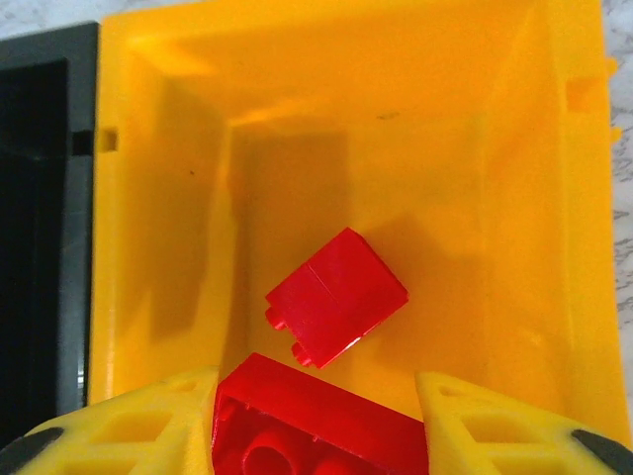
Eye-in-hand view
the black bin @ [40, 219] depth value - 7.8in
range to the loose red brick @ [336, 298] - 5.1in
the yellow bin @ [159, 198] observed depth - 4.5in
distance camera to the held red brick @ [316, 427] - 3.6in
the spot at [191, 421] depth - 2.7in
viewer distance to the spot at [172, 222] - 4.7in
